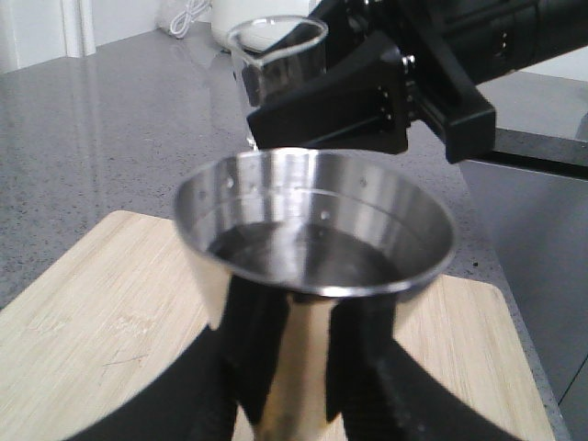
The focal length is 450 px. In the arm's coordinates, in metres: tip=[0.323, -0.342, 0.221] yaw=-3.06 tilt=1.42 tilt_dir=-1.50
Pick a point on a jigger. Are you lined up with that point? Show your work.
Jigger: pixel (307, 241)
Going straight down, the gripper lands at: (292, 330)
Offset right in the picture ≈ 0.001 m
Offset up in the picture ≈ 0.003 m
Picture right, in the arm's axes = (cos(yaw), sin(yaw)) = (cos(-3.06), sin(-3.06)) = (-0.997, -0.082)
Picture up, in the arm's axes = (-sin(yaw), cos(yaw)) = (0.082, -0.997)
Move = offset right × picture right + offset up × picture up = 0.001 × (-0.997, -0.082) + 0.003 × (0.082, -0.997) = (-0.001, -0.003) m
Goal = tip + move = (0.323, -0.342) + (-0.001, -0.003) = (0.322, -0.345) m
Distance to move = √((-0.001)² + (-0.003)²) = 0.003 m
Lined up (within 0.02 m)? 0.003 < 0.02, so yes
